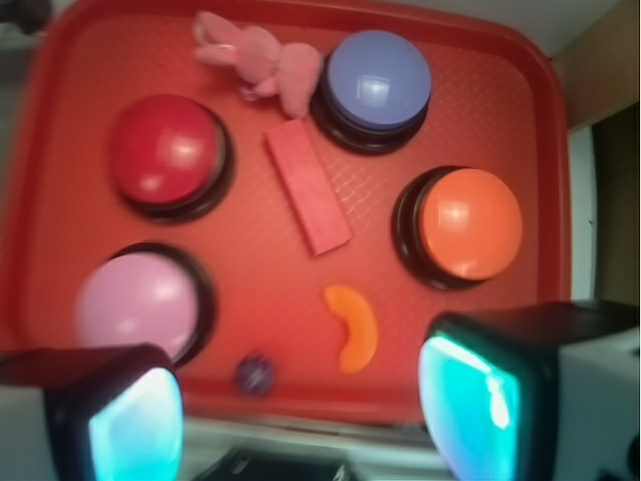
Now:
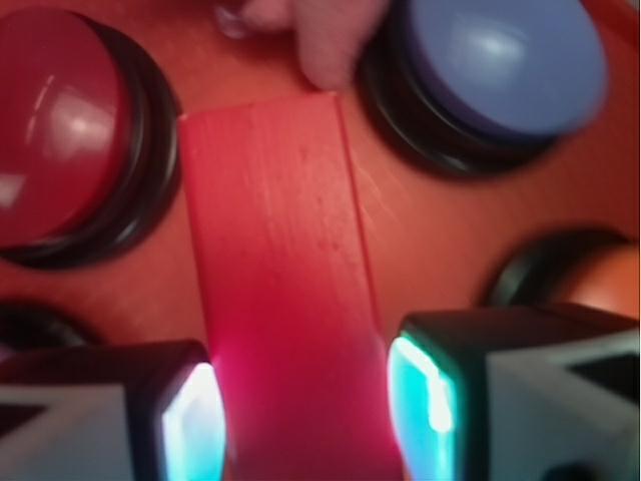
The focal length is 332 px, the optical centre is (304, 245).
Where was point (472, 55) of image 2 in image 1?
[361, 94]
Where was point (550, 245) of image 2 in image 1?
[423, 179]
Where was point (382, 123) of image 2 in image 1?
[328, 131]
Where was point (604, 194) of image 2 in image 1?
[462, 152]
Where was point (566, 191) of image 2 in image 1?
[437, 153]
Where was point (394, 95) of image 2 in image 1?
[331, 117]
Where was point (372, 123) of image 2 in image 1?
[324, 132]
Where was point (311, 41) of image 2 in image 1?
[289, 97]
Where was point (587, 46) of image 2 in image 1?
[422, 77]
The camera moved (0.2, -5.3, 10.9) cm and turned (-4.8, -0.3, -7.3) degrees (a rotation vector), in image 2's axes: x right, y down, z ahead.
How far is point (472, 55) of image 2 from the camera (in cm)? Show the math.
Same point in image 1: (361, 94)
Lens distortion: too large to triangulate
Depth by eye ≈ 9.0 cm
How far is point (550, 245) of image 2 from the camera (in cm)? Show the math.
Same point in image 1: (423, 179)
Lens distortion: too large to triangulate
Depth by eye ≈ 11.2 cm
